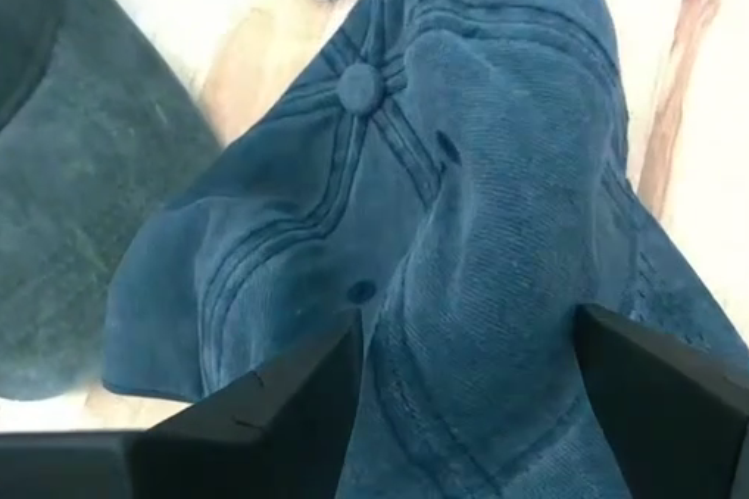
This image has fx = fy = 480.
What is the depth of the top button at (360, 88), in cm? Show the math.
Actual span ~ 1.6 cm
Edges: (350, 110), (372, 67)
Span in the image = sqrt((372 - 350)**2 + (110 - 67)**2) = 48 px
Distance = focal length * actual span / span in the image = 480 * 1.6 / 48 = 16.0 cm
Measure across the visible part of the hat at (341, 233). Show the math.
Actual span ~ 17.0 cm
Edges: (140, 233), (664, 233)
Span in the image = 664 - 140 = 524 px
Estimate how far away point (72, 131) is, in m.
0.16
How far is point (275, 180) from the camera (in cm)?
16.6
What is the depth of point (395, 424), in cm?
10.5
